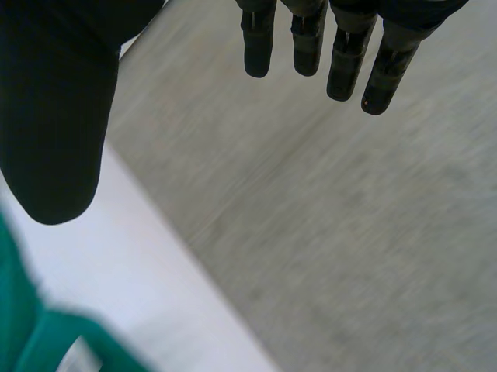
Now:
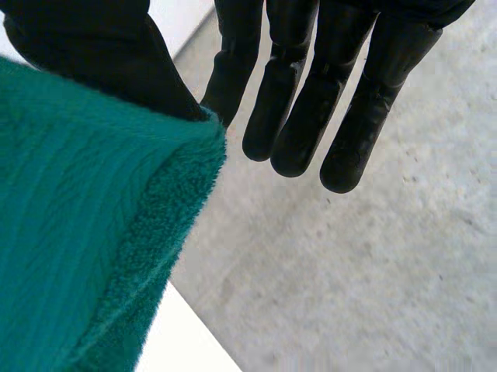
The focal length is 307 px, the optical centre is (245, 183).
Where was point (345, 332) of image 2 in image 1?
[328, 273]
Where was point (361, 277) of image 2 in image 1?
[349, 223]
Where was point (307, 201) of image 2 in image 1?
[304, 147]
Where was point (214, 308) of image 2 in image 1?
[205, 245]
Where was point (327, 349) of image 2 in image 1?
[309, 288]
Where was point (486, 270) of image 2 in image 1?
[469, 223]
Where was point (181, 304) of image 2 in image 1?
[173, 239]
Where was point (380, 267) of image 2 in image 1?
[369, 216]
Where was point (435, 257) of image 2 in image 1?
[423, 209]
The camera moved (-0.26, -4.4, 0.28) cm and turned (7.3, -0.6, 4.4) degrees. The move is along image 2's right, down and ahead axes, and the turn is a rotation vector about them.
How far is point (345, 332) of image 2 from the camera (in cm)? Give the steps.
Match in image 1: (328, 273)
Lens distortion: small
Corrected for the turn = (328, 273) rotated by (-7.3, 0.6, -4.4) degrees = (344, 310)
Parallax in y = 310 − 332 = -22 px
Pixels from centre = 310 − 183 = 127 px
Depth = (focal length × move down − pixels from centre × move ahead) / parallax = (307 × (-4.4) − 127 × 0.28) / (-22) = (-1350.8 − 35.56) / (-22) = -1386.36 / (-22) = 63.0 cm
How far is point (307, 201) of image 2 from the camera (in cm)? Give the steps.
Match in image 1: (304, 147)
Lens distortion: small
Corrected for the turn = (304, 147) rotated by (-7.3, 0.6, -4.4) degrees = (305, 182)
Parallax in y = 182 − 201 = -19 px
Pixels from centre = 182 − 183 = -1 px
Depth = (focal length × move down − pixels from centre × move ahead) / parallax = (307 × (-4.4) − (-1) × 0.28) / (-19) = (-1350.8 − (-0.28)) / (-19) = -1350.52 / (-19) = 71.1 cm
